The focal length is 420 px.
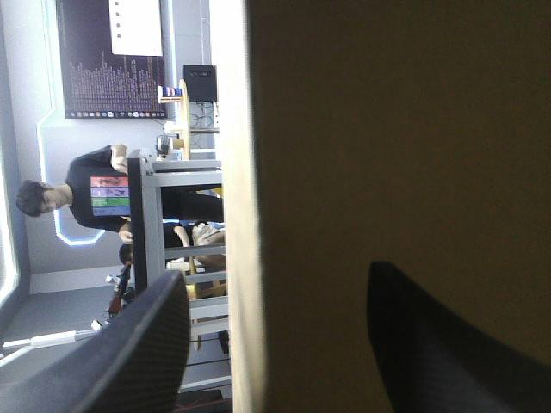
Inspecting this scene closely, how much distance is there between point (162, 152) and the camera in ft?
16.11

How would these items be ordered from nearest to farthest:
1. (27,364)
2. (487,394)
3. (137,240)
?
(487,394)
(137,240)
(27,364)

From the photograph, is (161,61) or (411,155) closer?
(411,155)

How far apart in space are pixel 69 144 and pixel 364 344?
539.9cm

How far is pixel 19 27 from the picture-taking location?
4596mm

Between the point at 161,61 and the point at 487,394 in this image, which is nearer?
the point at 487,394

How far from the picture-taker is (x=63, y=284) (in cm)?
516.0

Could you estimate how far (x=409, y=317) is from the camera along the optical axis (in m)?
0.09

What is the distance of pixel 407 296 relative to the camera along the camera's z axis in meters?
0.10

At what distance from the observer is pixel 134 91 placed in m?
5.06

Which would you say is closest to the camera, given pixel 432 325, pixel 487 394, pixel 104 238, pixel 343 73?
pixel 487 394

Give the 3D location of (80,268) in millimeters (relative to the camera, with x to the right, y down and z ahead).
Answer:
(-2370, 1030, 5298)

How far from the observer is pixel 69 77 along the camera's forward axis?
480.1 centimetres

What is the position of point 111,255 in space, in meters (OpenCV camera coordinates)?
(-2.059, 0.891, 5.474)

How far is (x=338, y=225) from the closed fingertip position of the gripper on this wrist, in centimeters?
2.8

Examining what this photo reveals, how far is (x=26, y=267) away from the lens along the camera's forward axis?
5054mm

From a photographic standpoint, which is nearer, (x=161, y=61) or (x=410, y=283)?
(x=410, y=283)

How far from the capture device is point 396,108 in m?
0.13

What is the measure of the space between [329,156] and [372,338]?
0.170ft

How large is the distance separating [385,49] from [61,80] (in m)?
5.36

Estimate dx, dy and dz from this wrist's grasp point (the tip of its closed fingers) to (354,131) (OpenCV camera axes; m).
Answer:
(0.023, -0.048, 0.008)

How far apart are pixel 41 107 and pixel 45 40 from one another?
72.0 cm

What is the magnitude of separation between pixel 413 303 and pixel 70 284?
577.6cm

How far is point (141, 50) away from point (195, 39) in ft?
2.20

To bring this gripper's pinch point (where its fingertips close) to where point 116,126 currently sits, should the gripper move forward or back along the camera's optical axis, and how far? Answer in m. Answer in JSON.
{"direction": "forward", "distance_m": 4.985}

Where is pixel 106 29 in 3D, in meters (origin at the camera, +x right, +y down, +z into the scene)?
(-1.879, -1.768, 4.859)

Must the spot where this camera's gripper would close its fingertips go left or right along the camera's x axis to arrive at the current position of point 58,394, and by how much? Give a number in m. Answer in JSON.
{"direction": "left", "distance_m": 0.033}
